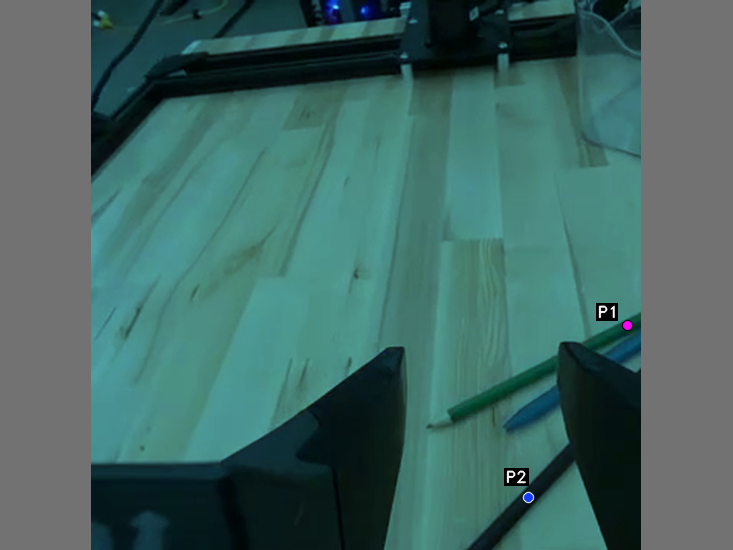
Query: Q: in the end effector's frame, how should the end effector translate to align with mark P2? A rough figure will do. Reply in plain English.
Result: The end effector points straight at mark P2 after shifting 33 mm to the right and 115 mm down.
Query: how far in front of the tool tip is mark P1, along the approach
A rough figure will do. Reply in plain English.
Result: To be level with mark P1, the gripper must still advance 162 mm.
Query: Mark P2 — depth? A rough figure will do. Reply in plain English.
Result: The estimated depth of mark P2 from the camera is 226 mm.
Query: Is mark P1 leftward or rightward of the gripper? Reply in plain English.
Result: To reach mark P1, the hand has to go right.
